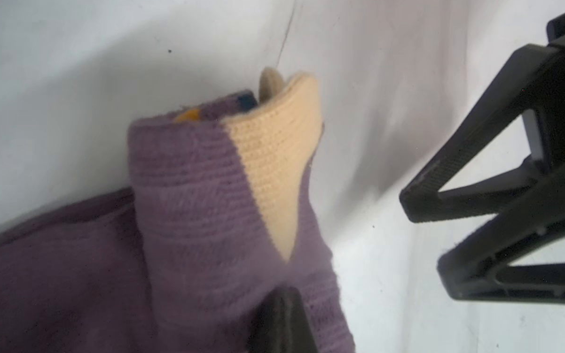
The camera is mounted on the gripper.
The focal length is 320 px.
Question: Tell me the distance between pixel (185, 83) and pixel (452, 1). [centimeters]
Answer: ~19.0 cm

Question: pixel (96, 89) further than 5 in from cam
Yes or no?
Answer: No

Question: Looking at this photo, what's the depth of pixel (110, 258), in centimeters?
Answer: ~9.3 cm

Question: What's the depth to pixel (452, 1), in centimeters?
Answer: ~19.8 cm

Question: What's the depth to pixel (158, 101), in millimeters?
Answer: ~107 mm

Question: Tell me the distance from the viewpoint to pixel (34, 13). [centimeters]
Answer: ~9.0 cm

